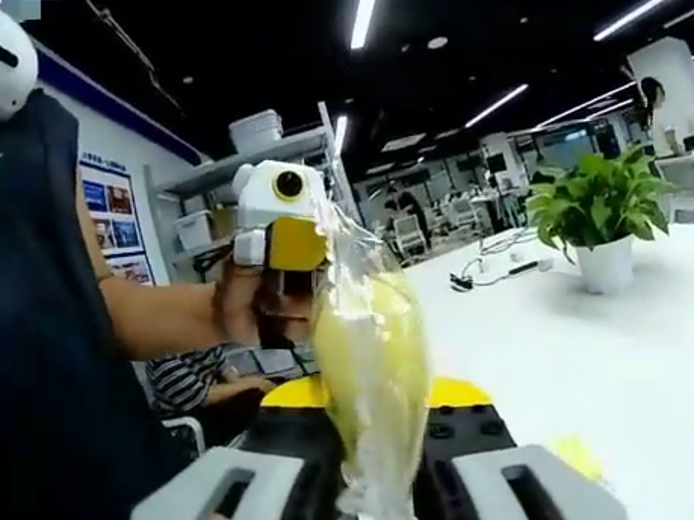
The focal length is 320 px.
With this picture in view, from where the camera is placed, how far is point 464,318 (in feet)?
2.597

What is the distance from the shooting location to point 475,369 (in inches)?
21.22

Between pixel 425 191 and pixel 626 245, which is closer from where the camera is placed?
pixel 626 245

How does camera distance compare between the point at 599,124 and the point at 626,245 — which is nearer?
the point at 626,245

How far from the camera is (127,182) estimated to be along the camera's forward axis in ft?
6.238

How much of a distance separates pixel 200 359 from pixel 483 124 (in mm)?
5742

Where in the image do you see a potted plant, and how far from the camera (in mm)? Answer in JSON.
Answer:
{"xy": [599, 218], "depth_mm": 438}

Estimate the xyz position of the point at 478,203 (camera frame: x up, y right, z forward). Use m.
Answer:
(0.980, 2.296, 5.181)

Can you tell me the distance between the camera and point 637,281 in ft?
1.668

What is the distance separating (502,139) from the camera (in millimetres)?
5013

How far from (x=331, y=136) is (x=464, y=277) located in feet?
4.863

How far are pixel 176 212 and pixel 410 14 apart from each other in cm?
279.4

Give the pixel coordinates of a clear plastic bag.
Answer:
(372, 331)

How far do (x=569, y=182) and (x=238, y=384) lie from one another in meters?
1.308

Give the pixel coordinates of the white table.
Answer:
[678,331]

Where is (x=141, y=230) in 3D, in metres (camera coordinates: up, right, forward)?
(0.183, -1.514, 1.979)

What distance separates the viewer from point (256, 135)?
7.342 feet

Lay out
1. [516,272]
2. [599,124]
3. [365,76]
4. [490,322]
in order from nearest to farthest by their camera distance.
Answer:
[490,322], [516,272], [365,76], [599,124]

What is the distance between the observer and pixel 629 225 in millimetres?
451

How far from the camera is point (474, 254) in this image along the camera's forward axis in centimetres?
144.4
